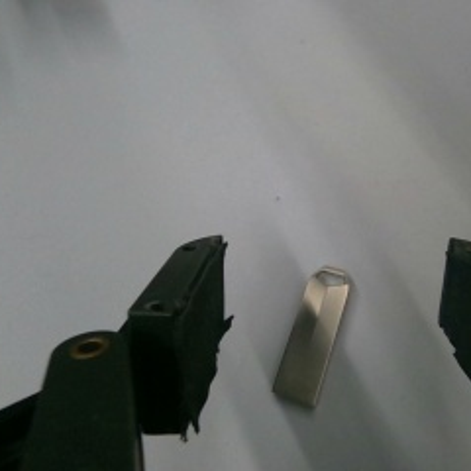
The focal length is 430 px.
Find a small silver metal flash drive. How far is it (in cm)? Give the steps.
Location: (314, 338)
Edge pixels: (293, 401), (333, 268)
Size in the image = √((333 - 293)² + (401 - 268)²) = 139 px
Real size ≈ 3.9 cm
Depth = focal length · real size / size in the image = 430 · 3.9 / 139 = 12.1 cm
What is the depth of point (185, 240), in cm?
14.1
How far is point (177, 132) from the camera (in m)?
0.162
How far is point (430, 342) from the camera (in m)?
0.116
